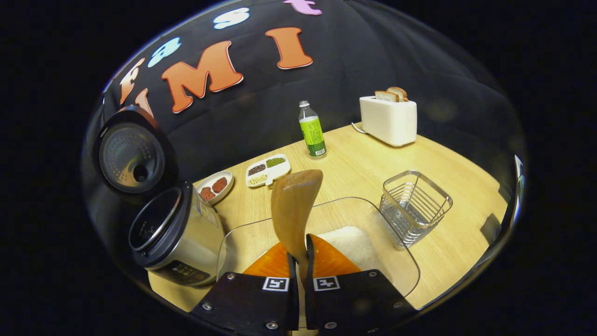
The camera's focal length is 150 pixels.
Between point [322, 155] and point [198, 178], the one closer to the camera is point [322, 155].
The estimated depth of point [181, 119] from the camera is 0.503 meters.
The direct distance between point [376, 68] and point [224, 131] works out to 0.893 meters.
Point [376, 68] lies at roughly 0.551 meters from the camera.
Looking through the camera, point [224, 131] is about 0.608 meters away.
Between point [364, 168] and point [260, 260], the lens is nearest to point [260, 260].
